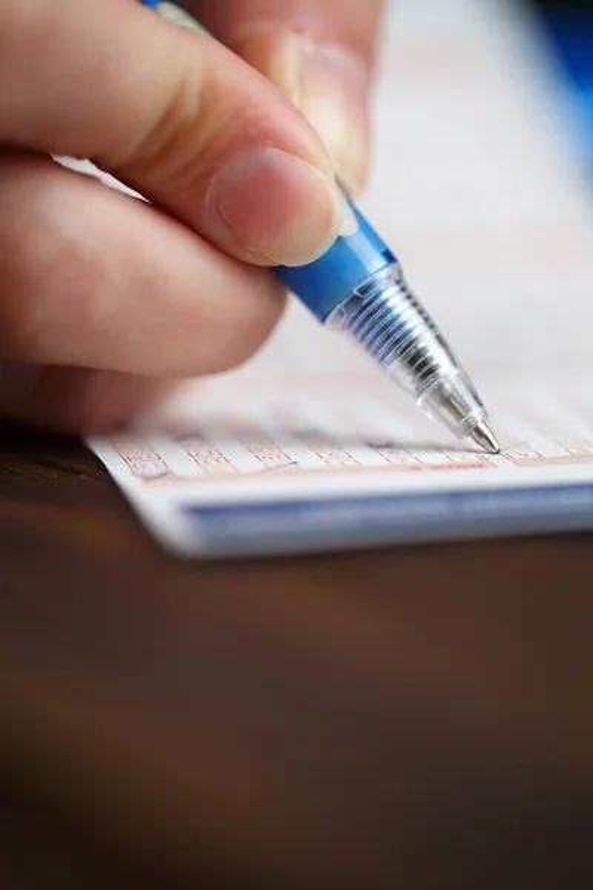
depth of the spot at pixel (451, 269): 261 mm
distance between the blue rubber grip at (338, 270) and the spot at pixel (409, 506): 35 mm
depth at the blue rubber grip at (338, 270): 192 mm
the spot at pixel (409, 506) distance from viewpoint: 167 mm
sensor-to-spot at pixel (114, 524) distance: 162 mm
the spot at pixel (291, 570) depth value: 156 mm
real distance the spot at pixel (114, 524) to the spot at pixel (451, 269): 112 mm
